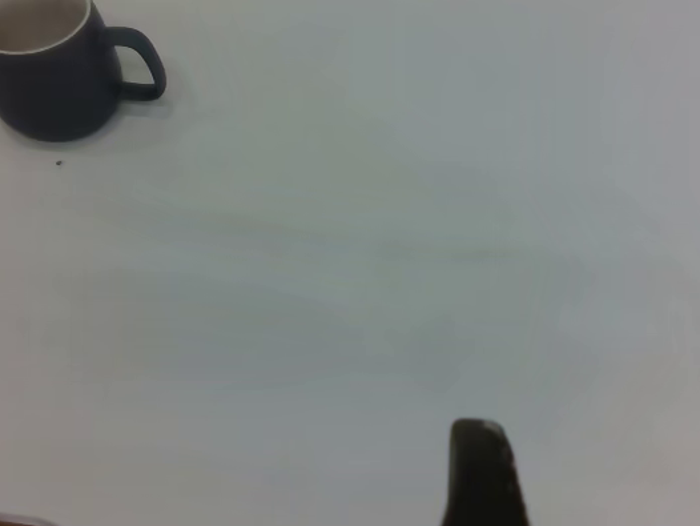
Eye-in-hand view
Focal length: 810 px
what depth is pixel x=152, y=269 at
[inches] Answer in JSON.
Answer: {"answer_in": 21.0}
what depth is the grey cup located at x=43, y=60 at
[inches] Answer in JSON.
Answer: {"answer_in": 20.2}
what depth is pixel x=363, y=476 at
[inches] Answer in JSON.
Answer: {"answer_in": 18.4}
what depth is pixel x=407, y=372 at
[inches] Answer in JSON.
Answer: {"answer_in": 19.7}
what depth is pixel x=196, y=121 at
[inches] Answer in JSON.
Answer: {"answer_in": 23.5}
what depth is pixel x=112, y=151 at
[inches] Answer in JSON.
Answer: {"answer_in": 22.9}
